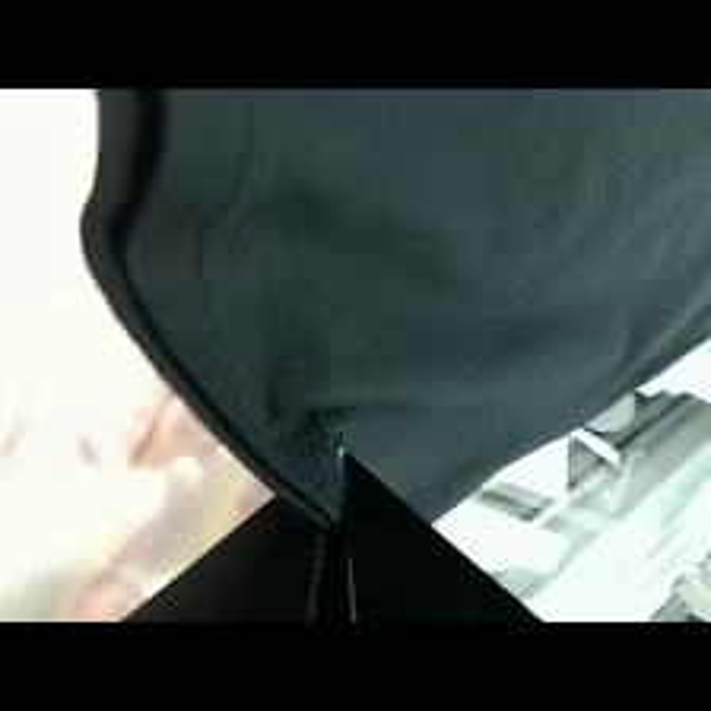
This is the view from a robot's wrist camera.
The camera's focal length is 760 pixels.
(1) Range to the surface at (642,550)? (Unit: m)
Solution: 0.468
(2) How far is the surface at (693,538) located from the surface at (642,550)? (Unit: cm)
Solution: 7.9
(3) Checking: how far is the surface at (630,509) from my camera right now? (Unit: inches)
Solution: 16.9
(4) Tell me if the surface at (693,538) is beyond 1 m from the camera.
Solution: No.
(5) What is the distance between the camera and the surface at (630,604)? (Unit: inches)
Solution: 19.4
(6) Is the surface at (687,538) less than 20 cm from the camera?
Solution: No.
